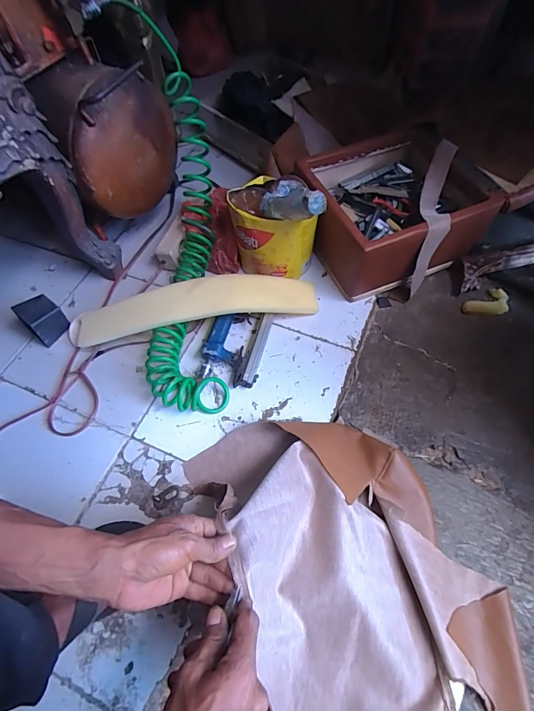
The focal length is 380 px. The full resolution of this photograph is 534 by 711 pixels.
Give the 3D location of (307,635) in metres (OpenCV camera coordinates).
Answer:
(0.051, 0.358, 0.480)

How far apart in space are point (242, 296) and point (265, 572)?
1.407 feet

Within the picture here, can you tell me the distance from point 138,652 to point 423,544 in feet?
1.287

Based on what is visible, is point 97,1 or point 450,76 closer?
point 97,1

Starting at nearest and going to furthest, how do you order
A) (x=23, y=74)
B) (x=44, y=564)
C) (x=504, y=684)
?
(x=44, y=564)
(x=504, y=684)
(x=23, y=74)

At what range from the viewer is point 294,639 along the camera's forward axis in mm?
474

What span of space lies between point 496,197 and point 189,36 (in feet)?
2.855

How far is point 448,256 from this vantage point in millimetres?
739

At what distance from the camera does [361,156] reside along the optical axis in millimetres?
778

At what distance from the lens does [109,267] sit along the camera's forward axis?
74.6cm

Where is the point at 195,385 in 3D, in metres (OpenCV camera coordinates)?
(-0.117, 0.050, 0.619)

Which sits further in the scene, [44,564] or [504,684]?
[504,684]

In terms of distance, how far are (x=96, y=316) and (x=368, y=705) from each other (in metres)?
0.693

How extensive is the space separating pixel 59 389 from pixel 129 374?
4.86 inches

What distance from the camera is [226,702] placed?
28.8 cm

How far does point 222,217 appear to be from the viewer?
0.766 meters

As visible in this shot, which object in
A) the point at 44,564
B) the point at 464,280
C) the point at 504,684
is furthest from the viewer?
the point at 464,280

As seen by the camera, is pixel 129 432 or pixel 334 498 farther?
pixel 129 432

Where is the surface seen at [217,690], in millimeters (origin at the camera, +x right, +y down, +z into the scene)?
(-38, 260, 292)

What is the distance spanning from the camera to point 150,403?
0.648 metres

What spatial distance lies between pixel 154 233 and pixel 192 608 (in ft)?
2.390

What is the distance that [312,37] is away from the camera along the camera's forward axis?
1.161 metres

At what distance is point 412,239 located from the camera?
643 mm
